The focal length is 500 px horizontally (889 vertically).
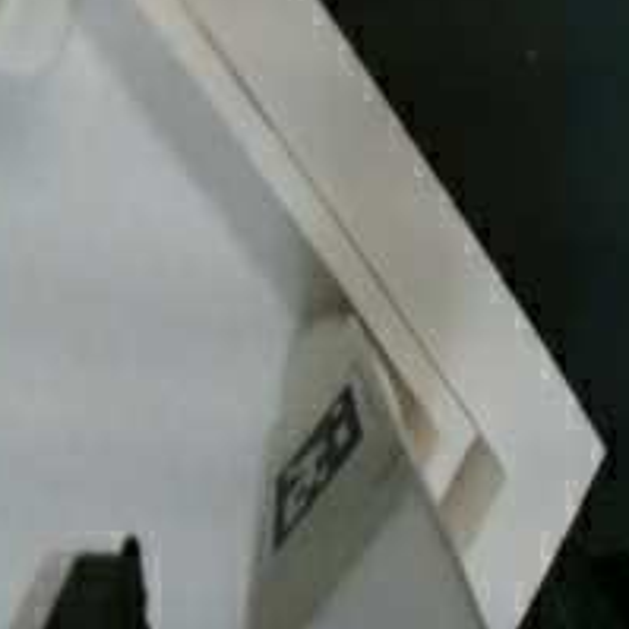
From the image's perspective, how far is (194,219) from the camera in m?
0.15

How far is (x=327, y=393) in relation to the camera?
0.12 m

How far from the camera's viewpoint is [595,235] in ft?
0.51

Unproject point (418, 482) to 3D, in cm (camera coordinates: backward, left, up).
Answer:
(-6.9, -1.5, -1.3)

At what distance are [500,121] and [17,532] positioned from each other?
0.16m

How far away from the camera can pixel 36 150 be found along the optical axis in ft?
0.47

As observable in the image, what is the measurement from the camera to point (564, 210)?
0.508 ft

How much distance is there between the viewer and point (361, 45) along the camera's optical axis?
5.76 inches

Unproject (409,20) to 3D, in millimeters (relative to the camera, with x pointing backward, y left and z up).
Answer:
(-146, -28, 48)

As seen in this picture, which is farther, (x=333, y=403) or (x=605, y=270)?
(x=605, y=270)

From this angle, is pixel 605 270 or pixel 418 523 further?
pixel 605 270

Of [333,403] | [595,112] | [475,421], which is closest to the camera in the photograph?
[333,403]

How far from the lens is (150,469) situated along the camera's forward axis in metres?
0.15

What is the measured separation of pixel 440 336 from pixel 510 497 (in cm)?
3.2

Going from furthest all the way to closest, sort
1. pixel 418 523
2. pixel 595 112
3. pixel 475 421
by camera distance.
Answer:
pixel 595 112, pixel 475 421, pixel 418 523

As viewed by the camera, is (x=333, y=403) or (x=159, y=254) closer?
(x=333, y=403)

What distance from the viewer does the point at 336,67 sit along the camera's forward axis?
0.12 meters

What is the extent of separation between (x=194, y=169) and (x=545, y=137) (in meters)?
0.10

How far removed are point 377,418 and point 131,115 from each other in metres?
0.09

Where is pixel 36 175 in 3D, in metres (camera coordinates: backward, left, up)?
(-0.143, 0.079, 0.022)

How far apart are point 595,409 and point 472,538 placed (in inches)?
2.29

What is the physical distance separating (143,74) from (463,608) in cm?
11.7

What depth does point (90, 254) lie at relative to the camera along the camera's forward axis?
146 millimetres
